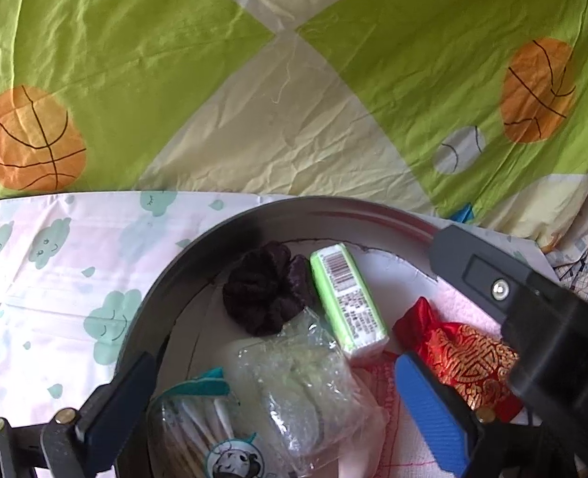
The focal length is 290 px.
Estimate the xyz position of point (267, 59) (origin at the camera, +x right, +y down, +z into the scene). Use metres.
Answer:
(-0.019, -0.146, 0.199)

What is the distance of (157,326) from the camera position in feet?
0.46

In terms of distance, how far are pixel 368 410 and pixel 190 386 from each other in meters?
0.09

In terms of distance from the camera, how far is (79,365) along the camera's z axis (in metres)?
0.14

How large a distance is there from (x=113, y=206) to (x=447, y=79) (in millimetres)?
362

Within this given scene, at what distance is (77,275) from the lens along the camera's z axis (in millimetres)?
195

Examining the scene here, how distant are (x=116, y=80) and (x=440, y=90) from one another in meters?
0.29

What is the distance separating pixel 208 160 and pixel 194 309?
0.528ft

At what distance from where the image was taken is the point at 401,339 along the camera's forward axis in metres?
0.19

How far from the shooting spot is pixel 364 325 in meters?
0.15

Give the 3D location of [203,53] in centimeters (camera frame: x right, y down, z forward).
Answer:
(-6.6, -14.6, 18.1)

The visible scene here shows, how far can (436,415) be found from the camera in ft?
0.23

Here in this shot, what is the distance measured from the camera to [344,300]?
15.8cm

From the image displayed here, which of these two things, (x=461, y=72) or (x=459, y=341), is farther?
(x=461, y=72)

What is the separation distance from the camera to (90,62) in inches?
6.06

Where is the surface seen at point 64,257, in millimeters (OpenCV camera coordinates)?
(-212, 11, 205)

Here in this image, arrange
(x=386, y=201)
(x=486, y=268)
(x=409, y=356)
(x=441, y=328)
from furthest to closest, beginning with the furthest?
(x=386, y=201)
(x=441, y=328)
(x=409, y=356)
(x=486, y=268)

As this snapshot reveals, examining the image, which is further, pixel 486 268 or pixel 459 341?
pixel 459 341

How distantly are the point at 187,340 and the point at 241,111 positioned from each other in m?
0.20

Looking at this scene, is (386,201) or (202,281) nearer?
(202,281)

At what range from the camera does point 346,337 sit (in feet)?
0.48

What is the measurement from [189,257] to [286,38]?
7.05 inches

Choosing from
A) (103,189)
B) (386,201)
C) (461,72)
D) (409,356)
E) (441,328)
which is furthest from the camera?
(386,201)
